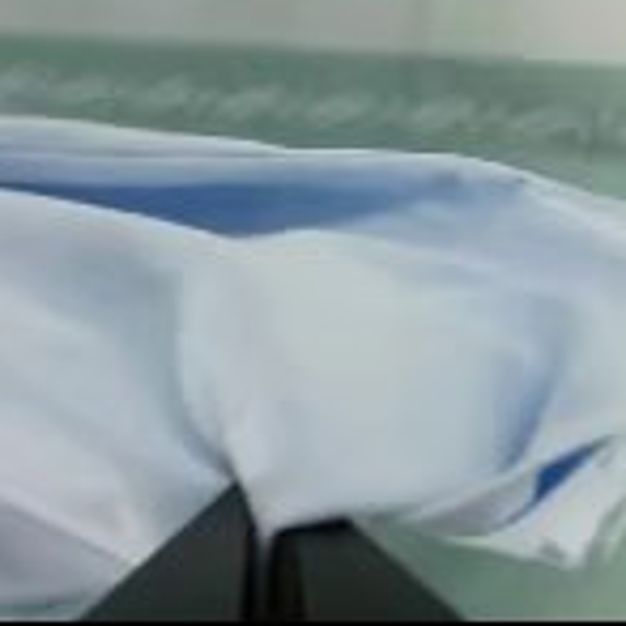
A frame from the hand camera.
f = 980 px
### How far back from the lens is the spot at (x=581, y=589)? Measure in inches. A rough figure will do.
about 14 inches

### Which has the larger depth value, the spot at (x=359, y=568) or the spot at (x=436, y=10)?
the spot at (x=436, y=10)

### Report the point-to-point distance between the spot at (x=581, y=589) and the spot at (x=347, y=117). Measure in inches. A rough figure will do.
about 8 inches

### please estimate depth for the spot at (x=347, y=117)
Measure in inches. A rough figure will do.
about 14 inches

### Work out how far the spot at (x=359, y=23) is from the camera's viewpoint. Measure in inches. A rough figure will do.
about 14 inches

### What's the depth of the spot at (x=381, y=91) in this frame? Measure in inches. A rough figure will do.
about 14 inches

